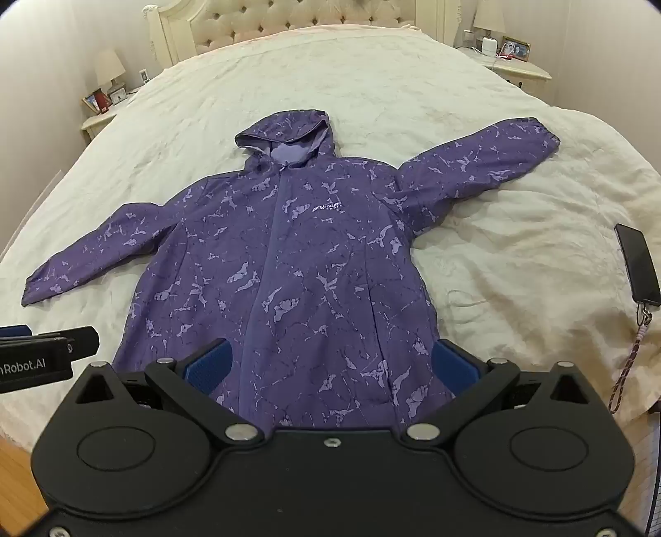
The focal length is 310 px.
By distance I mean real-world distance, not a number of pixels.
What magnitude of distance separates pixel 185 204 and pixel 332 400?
430 mm

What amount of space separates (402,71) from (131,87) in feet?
5.68

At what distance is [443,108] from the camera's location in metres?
0.66

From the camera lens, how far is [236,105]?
82.4 centimetres

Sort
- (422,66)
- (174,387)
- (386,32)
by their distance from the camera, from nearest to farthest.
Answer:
(174,387) < (422,66) < (386,32)

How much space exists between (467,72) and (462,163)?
68.5 centimetres

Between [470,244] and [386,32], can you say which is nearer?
[470,244]

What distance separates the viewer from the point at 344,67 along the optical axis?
3.056 ft

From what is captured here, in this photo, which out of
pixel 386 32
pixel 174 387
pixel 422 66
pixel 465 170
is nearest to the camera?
pixel 174 387

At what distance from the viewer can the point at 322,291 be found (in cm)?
38.2

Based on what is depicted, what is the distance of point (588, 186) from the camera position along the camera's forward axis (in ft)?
1.28

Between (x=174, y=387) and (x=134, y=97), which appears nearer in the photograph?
(x=174, y=387)

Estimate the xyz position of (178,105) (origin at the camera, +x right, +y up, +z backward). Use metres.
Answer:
(-0.573, 0.615, -0.893)

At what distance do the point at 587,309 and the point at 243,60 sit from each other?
1484mm

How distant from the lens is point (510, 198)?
1.392 feet

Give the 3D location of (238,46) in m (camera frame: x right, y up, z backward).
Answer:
(-0.491, 1.157, -1.192)

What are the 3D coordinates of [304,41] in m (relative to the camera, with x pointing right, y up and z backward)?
(-0.146, 1.085, -1.135)

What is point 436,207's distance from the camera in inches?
16.29

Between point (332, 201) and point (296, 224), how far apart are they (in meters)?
0.07

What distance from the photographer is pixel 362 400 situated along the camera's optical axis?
0.998 ft

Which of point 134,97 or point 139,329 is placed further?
point 134,97

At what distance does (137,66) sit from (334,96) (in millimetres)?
1583

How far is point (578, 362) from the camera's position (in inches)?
11.09
